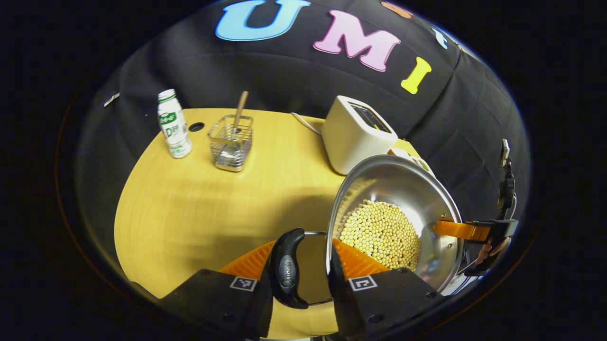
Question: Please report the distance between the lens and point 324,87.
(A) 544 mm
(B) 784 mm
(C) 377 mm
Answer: A

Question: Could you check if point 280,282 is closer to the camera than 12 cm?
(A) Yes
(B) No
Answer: A

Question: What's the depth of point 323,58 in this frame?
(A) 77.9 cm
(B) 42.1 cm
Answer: B

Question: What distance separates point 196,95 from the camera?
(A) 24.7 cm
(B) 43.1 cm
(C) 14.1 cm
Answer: B

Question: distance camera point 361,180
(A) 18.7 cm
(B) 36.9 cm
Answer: A

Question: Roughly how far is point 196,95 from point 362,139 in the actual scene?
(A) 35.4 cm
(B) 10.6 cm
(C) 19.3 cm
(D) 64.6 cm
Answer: D

